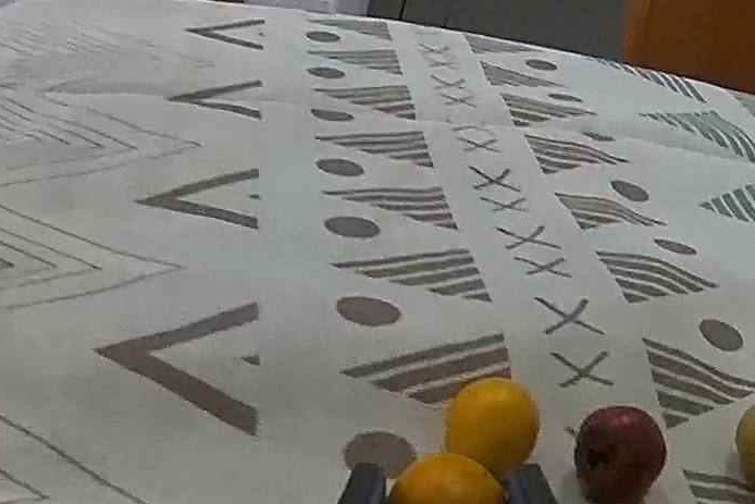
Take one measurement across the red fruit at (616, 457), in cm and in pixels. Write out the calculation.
Physical size ≈ 2.4 cm
Edges: (574, 457), (666, 457)
Size in pixels = 666 − 574 = 92 px
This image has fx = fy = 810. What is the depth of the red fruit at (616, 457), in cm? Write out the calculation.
Depth = focal length × physical size / size in pixels = 810 × 2.4 / 92 = 21.1 cm
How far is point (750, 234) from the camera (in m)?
0.338
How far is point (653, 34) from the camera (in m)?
0.638
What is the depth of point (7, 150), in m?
0.270
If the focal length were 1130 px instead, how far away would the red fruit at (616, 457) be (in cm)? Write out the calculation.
Depth = focal length × physical size / size in pixels = 1130 × 2.4 / 92 = 29.5 cm
